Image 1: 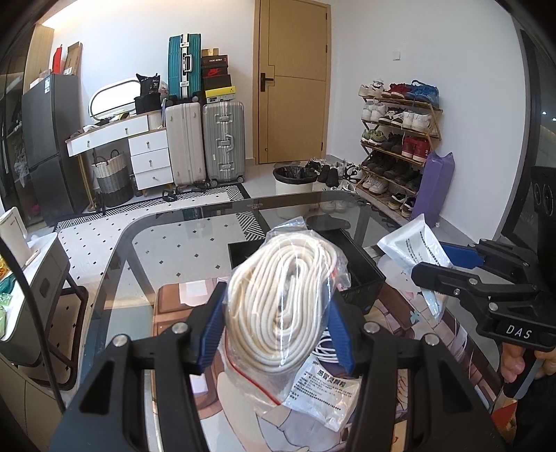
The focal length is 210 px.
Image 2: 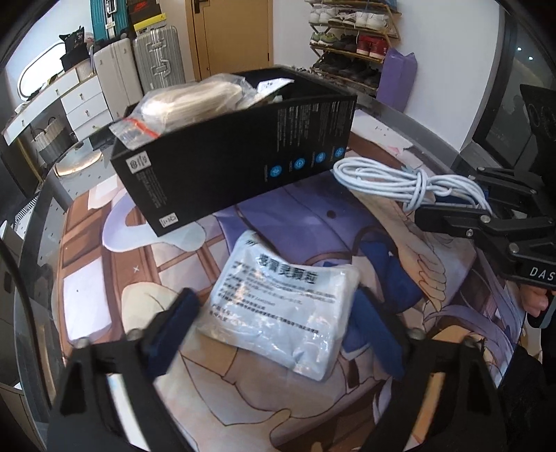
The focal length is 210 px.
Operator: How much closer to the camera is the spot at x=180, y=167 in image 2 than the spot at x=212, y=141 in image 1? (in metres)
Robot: 1.49
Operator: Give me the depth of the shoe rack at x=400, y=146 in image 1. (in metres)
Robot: 1.32
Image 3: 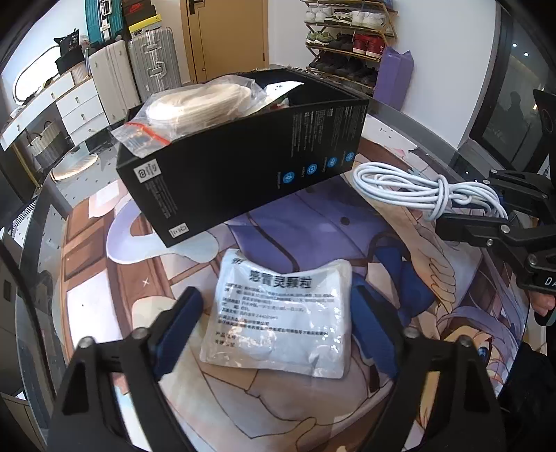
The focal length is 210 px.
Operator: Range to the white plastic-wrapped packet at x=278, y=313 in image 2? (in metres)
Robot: 0.11
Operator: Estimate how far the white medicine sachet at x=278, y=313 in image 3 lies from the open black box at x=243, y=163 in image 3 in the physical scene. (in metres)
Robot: 0.09
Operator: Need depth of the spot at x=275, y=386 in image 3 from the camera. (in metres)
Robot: 0.09
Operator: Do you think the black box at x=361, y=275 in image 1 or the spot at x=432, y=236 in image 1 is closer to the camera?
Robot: spot at x=432, y=236 in image 1
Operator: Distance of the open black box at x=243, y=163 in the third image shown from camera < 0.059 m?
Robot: no
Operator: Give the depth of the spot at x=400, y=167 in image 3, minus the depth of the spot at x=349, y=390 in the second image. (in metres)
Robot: 0.12
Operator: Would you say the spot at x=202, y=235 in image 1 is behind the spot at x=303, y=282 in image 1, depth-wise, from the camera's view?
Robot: yes
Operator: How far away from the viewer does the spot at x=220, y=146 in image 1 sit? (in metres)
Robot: 1.64
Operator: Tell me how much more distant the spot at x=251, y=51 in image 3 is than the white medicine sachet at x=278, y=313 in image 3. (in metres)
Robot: 1.63
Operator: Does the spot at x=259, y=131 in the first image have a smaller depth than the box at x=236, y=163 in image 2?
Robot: no
